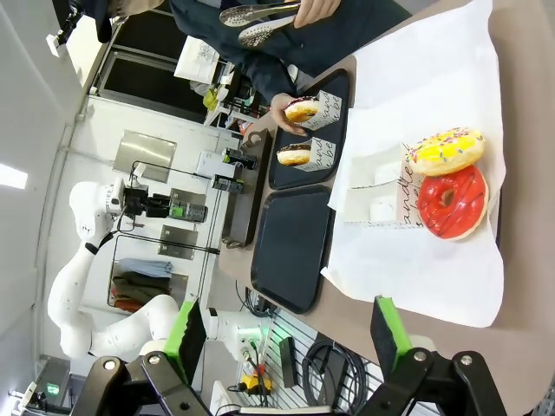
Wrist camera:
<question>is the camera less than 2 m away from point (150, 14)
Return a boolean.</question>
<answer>false</answer>
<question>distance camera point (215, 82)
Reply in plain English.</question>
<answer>Measured from the camera, point (215, 82) is 2.61 m away.</answer>
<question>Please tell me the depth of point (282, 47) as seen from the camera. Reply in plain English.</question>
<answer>Point (282, 47) has a depth from the camera of 0.72 m.</answer>
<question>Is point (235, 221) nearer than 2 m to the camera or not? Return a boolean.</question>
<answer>true</answer>
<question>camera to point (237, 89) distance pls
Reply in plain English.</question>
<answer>The z-distance from the camera to point (237, 89) is 2.64 m.</answer>
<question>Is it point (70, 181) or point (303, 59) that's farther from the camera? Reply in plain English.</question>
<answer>Of point (70, 181) and point (303, 59), the one sitting further away is point (70, 181).</answer>
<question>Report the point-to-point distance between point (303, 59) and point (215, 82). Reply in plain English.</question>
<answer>The estimated distance from point (215, 82) to point (303, 59) is 2.09 m.</answer>
